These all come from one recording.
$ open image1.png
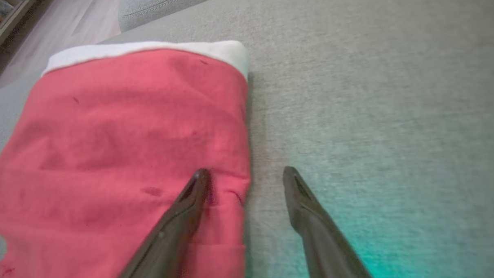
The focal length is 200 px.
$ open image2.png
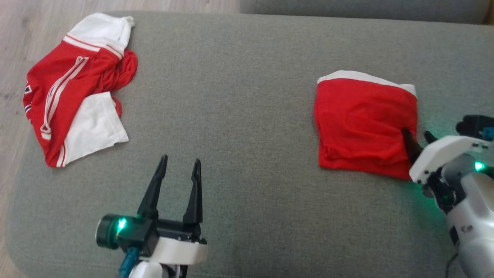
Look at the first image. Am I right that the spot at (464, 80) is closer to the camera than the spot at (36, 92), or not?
yes
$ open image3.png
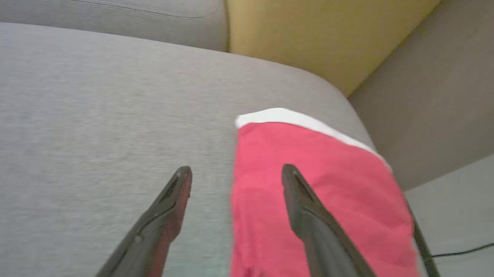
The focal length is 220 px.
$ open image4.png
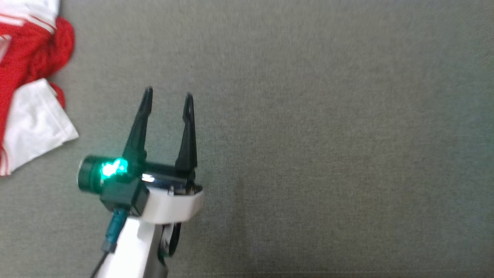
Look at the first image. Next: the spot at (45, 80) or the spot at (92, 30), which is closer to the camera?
Between the spot at (92, 30) and the spot at (45, 80), the nearer to the camera turns out to be the spot at (45, 80).
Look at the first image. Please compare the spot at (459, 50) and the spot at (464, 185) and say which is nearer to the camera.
The spot at (459, 50) and the spot at (464, 185) differ in depth, and the closer of them is the spot at (464, 185).
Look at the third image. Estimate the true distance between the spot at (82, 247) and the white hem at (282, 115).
The Euclidean distance from the spot at (82, 247) to the white hem at (282, 115) measures 0.208 m.
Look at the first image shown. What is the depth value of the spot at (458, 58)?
The range from the camera to the spot at (458, 58) is 0.101 m.
